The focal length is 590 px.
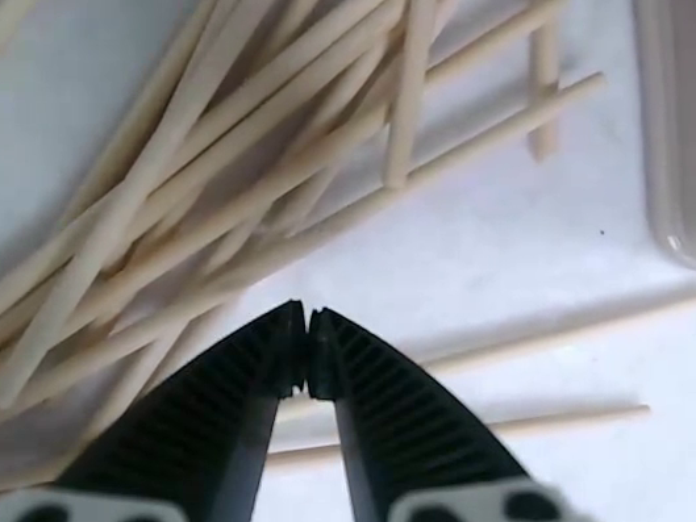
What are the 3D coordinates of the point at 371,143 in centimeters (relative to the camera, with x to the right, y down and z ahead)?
(0.6, -2.9, 14.5)

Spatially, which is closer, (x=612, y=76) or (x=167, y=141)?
(x=167, y=141)

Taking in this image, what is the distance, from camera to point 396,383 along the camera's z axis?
0.11m

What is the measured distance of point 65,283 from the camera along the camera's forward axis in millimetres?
124

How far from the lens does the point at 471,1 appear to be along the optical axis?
0.14 m

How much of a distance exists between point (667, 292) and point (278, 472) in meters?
0.12

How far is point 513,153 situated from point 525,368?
0.06m

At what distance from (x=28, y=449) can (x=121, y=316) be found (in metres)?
0.04

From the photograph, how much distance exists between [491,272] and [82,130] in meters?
0.10

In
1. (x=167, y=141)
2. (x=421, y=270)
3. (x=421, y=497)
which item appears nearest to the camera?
(x=421, y=497)

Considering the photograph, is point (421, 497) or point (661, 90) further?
point (661, 90)

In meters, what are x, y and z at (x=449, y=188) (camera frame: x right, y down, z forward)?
(0.026, -0.018, 0.150)

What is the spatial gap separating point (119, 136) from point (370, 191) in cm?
5.9

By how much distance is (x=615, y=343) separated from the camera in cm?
16.8

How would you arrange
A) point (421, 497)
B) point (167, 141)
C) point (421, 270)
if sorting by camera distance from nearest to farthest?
point (421, 497) < point (167, 141) < point (421, 270)

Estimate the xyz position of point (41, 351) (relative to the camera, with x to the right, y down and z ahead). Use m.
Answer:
(-0.064, 0.019, 0.124)

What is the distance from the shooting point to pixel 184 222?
13.7 cm

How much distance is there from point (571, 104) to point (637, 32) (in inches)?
0.96

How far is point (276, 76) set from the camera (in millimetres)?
131

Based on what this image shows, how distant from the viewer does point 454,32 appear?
143 mm

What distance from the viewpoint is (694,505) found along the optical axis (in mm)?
184

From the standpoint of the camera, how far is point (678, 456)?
0.18 meters
